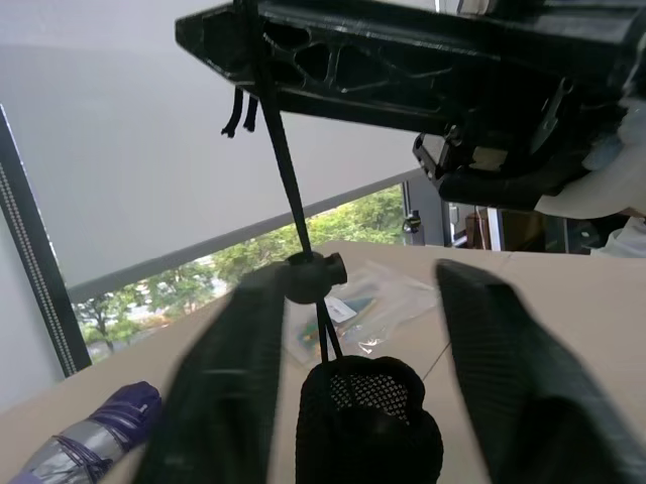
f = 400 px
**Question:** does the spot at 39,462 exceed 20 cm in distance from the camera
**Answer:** yes

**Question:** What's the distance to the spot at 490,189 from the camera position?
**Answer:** 0.115 m

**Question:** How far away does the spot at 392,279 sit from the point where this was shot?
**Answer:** 0.603 m

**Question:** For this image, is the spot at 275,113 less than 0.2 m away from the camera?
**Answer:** yes

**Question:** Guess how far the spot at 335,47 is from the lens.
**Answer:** 0.082 m

